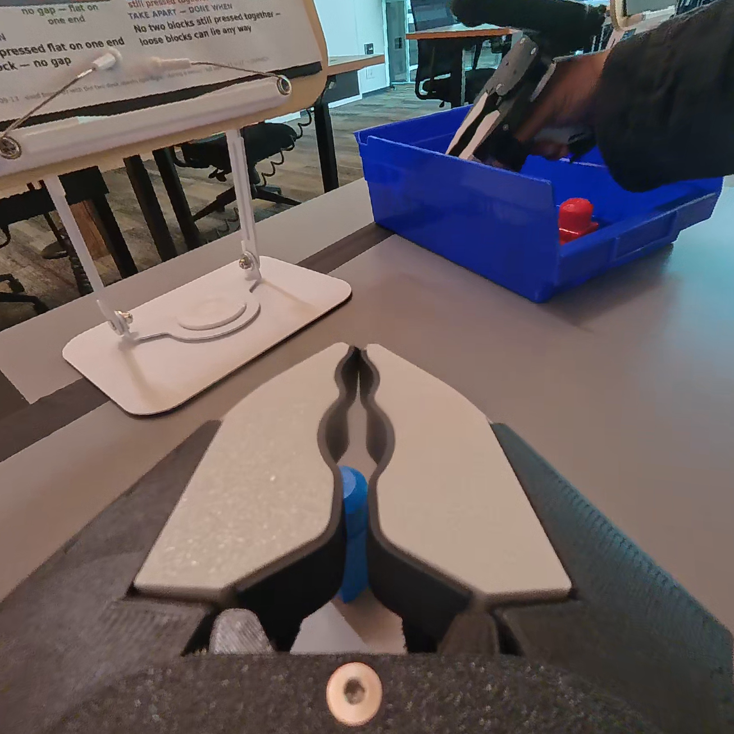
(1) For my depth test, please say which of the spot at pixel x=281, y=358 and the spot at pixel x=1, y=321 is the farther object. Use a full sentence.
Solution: In terms of distance to the camera, between the spot at pixel x=281, y=358 and the spot at pixel x=1, y=321 the larger belongs to the spot at pixel x=1, y=321.
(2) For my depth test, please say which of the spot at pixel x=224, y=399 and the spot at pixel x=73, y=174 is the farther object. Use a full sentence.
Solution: In terms of distance to the camera, between the spot at pixel x=224, y=399 and the spot at pixel x=73, y=174 the larger belongs to the spot at pixel x=73, y=174.
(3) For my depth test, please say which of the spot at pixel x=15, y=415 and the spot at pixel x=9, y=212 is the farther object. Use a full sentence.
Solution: In terms of distance to the camera, between the spot at pixel x=15, y=415 and the spot at pixel x=9, y=212 the larger belongs to the spot at pixel x=9, y=212.
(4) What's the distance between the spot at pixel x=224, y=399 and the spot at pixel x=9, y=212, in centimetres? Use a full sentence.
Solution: The spot at pixel x=224, y=399 and the spot at pixel x=9, y=212 are 145.2cm apart.
